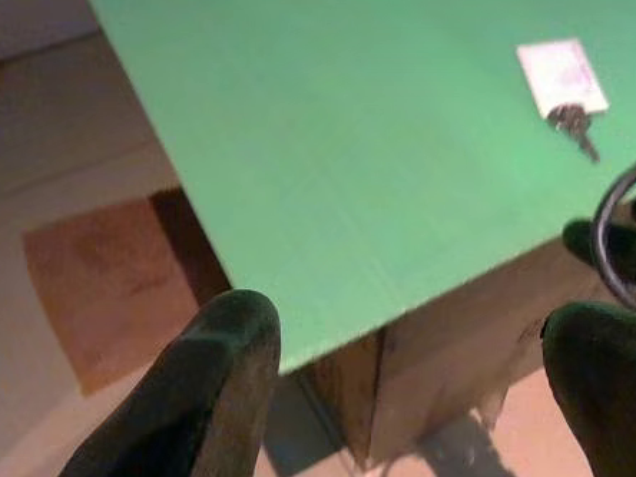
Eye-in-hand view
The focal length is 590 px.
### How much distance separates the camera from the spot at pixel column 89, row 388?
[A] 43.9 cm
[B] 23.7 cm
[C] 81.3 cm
[C] 81.3 cm

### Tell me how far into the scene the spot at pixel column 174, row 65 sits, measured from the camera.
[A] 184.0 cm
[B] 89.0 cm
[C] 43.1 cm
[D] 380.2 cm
[C] 43.1 cm

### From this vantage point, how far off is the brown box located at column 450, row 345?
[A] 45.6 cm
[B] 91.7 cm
[A] 45.6 cm

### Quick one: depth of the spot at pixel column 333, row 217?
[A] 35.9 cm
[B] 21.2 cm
[A] 35.9 cm

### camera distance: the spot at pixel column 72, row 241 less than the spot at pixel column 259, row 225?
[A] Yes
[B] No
[B] No

